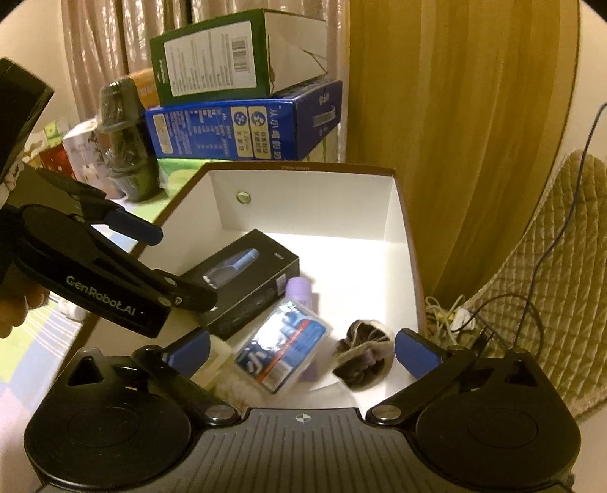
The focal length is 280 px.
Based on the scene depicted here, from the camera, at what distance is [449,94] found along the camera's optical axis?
1.386 ft

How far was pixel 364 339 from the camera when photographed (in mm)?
239

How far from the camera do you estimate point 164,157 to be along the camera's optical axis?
441 mm

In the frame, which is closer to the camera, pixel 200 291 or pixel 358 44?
pixel 200 291

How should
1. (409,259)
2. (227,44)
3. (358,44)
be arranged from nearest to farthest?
(409,259) → (227,44) → (358,44)

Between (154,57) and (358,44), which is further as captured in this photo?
(358,44)

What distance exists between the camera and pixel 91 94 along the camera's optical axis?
1277 millimetres

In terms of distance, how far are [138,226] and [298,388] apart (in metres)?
0.204

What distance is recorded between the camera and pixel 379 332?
0.243 metres

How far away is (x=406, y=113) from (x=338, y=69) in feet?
0.511

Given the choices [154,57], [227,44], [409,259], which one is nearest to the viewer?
[409,259]

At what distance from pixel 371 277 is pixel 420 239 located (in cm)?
39.8

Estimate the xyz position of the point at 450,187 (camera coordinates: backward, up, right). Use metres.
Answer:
(-0.564, 0.169, 0.333)

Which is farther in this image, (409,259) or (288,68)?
(288,68)

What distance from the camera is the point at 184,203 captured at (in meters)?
0.312

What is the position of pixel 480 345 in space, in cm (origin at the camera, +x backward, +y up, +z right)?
(-51.4, -18.1, 39.0)

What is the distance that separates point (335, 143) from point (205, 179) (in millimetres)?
279

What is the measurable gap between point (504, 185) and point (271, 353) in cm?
62.8

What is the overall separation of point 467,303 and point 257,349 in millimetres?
651

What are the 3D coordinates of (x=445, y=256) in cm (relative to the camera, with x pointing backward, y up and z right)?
(-69.8, 1.8, 38.4)

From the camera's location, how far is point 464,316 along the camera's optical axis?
0.616 m

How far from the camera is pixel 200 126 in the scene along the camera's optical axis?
371mm

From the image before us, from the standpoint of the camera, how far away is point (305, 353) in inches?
9.37
